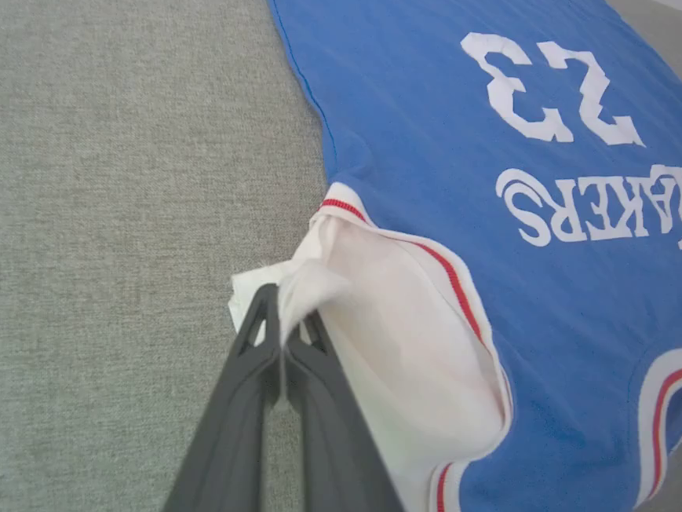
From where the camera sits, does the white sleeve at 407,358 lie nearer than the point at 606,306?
yes
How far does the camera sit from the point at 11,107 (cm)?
about 14.0 centimeters
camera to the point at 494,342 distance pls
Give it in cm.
about 17.3 centimeters
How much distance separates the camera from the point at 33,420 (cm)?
about 11.7 centimeters
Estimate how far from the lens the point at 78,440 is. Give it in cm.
about 12.1 centimeters
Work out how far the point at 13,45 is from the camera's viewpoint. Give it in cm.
about 15.0 centimeters
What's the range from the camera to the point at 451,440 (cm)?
about 13.6 centimeters
